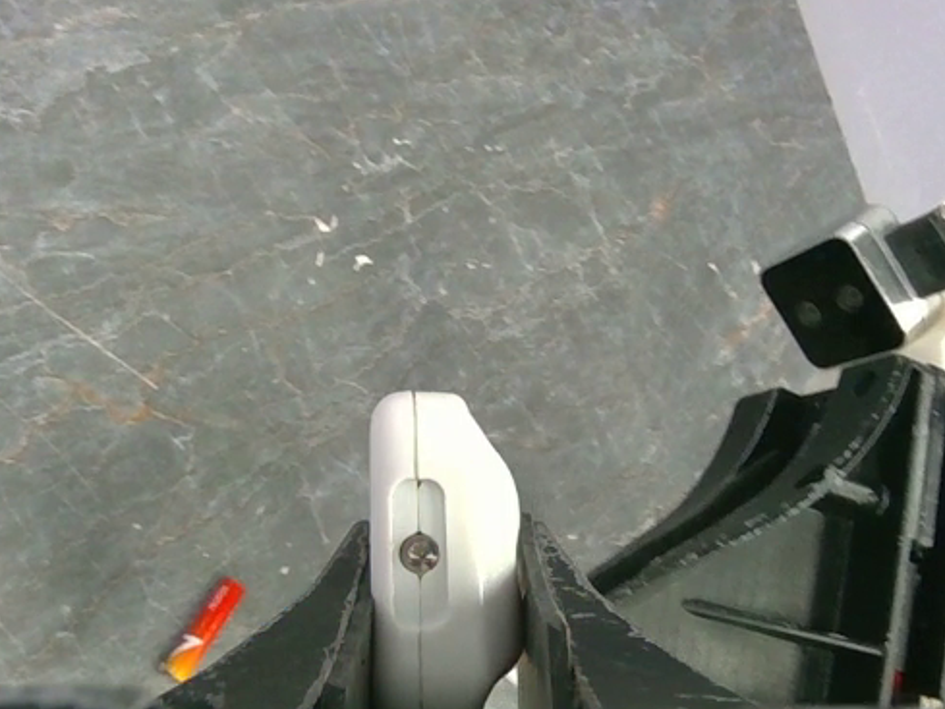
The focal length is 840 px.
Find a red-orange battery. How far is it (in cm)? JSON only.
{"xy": [200, 634], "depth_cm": 32.2}
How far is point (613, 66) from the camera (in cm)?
55.1
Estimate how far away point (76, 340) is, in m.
0.326
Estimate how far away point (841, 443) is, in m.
0.213
